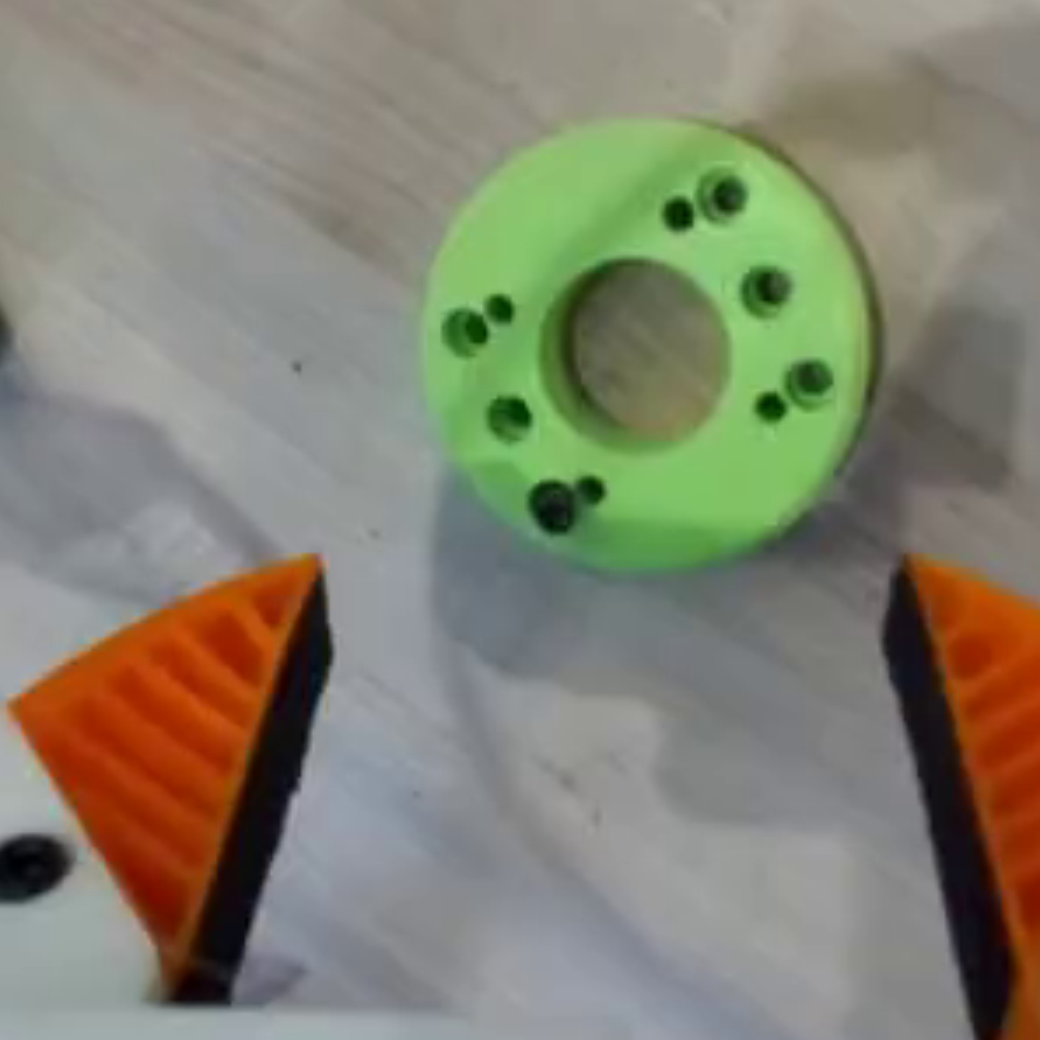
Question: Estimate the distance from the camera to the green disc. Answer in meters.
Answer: 0.239 metres

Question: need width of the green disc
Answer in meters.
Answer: 0.088 metres

